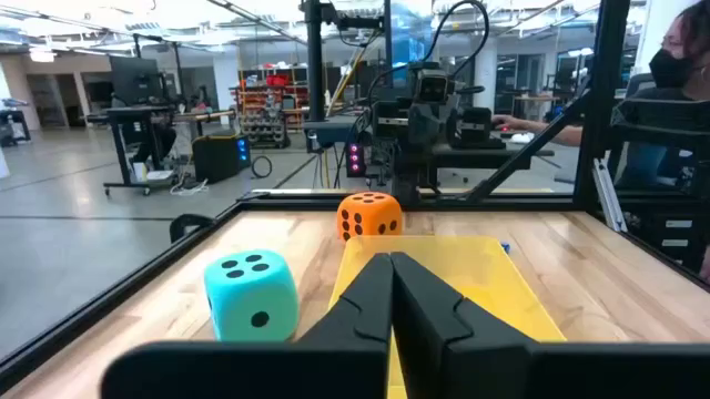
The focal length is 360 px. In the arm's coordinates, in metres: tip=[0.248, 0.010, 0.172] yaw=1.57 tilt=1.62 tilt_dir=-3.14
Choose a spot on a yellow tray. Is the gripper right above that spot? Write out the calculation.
Yellow tray: pixel (469, 262)
Spot straight below the gripper: below the image
Error right in the image ≈ 0.129 m
Error up in the image ≈ 0.331 m
Image right, in the arm's axes = (cos(yaw), sin(yaw)) = (cos(1.57), sin(1.57)) = (0.001, 1.000)
Image up, in the arm's axes = (-sin(yaw), cos(yaw)) = (-1.000, 0.001)
Move = error right × image right + error up × image up = 0.129 × (0.001, 1.000) + 0.331 × (-1.000, 0.001) = (-0.331, 0.129) m
Goal = tip + move = (0.248, 0.010) + (-0.331, 0.129) = (-0.083, 0.139) m
Length of the move = √((-0.331)² + 0.129²) = 0.355 m
Lined up (within 0.02 m)? 0.355 ≥ 0.02, so no
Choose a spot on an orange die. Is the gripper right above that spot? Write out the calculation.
Orange die: pixel (368, 211)
Spot straight below the gripper: below the image
Error right in the image ≈ -0.001 m
Error up in the image ≈ 0.425 m
Image right, in the arm's axes = (cos(yaw), sin(yaw)) = (cos(1.57), sin(1.57)) = (0.001, 1.000)
Image up, in the arm's axes = (-sin(yaw), cos(yaw)) = (-1.000, 0.001)
Move = error right × image right + error up × image up = -0.001 × (0.001, 1.000) + 0.425 × (-1.000, 0.001) = (-0.425, -0.001) m
Goal = tip + move = (0.248, 0.010) + (-0.425, -0.001) = (-0.177, 0.009) m
Length of the move = √((-0.425)² + (-0.001)²) = 0.425 m
Lined up (within 0.02 m)? 0.425 ≥ 0.02, so no
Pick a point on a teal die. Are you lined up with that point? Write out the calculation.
Teal die: pixel (252, 297)
Spot straight below the gripper: below the image
Error right in the image ≈ -0.118 m
Error up in the image ≈ 0.201 m
Image right, in the arm's axes = (cos(yaw), sin(yaw)) = (cos(1.57), sin(1.57)) = (0.001, 1.000)
Image up, in the arm's axes = (-sin(yaw), cos(yaw)) = (-1.000, 0.001)
Move = error right × image right + error up × image up = -0.118 × (0.001, 1.000) + 0.201 × (-1.000, 0.001) = (-0.201, -0.118) m
Goal = tip + move = (0.248, 0.010) + (-0.201, -0.118) = (0.047, -0.108) m
Length of the move = √((-0.201)² + (-0.118)²) = 0.233 m
Lined up (within 0.02 m)? 0.233 ≥ 0.02, so no
